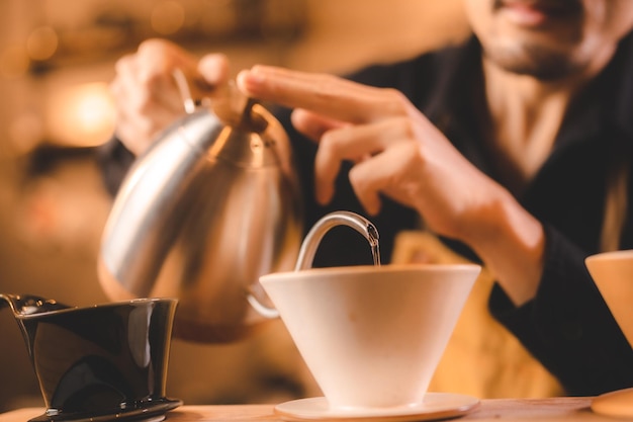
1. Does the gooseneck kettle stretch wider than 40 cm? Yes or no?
No
